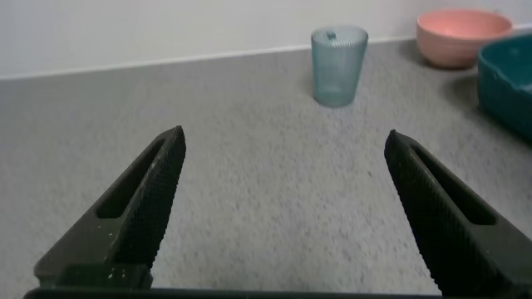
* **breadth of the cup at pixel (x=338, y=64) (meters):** 0.07
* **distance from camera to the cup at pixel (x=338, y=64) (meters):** 0.39
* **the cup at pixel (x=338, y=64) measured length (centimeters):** 14
